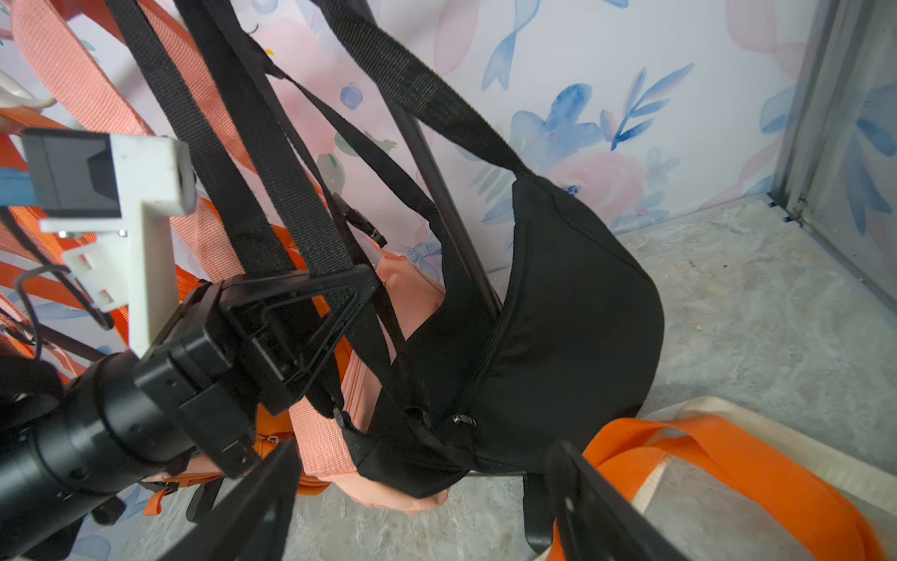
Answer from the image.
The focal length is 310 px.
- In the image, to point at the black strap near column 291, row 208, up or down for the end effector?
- up
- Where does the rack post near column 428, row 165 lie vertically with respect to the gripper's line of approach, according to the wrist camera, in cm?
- 5.9 cm up
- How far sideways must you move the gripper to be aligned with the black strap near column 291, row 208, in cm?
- 7.9 cm left
